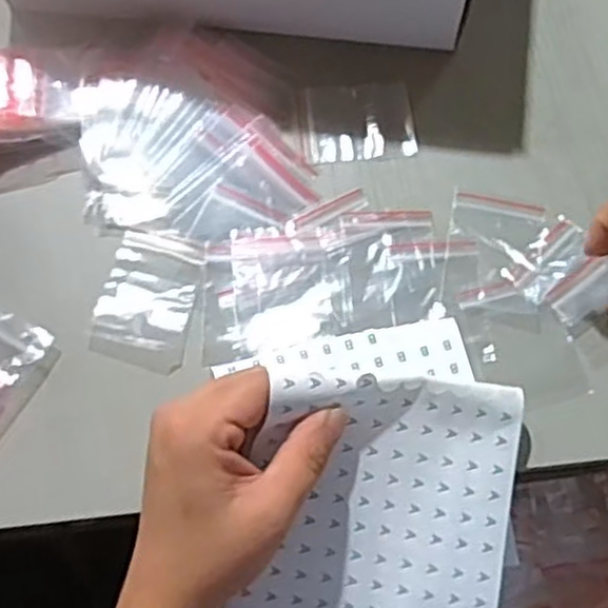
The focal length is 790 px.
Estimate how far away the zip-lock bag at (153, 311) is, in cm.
41.5
